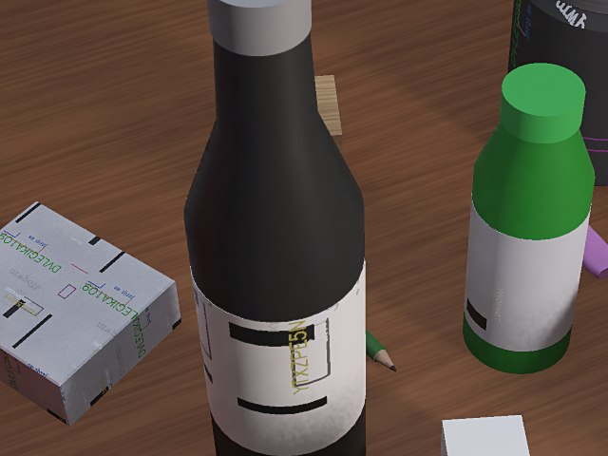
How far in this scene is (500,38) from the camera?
745mm

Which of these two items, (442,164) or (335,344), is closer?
(335,344)

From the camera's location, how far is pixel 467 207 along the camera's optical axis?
0.656m

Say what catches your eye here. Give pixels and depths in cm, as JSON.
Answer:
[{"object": "bottle", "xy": [276, 247], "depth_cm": 43.8}]

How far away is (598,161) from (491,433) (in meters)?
0.171

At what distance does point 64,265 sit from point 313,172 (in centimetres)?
20.1

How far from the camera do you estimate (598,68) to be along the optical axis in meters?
0.606

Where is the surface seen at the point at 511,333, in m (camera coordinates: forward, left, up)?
(0.568, -0.084, -0.043)

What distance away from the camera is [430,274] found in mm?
627

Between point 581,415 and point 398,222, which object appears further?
point 398,222

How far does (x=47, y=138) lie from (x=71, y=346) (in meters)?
0.166

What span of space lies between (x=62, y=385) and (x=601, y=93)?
0.265 m

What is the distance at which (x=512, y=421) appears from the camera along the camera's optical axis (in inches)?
20.91

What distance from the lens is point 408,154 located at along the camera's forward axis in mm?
683

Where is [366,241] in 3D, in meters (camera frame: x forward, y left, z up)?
(0.643, -0.029, -0.006)

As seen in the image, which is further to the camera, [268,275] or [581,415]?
[581,415]

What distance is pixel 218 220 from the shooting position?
0.441 metres

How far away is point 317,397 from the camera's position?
0.492m
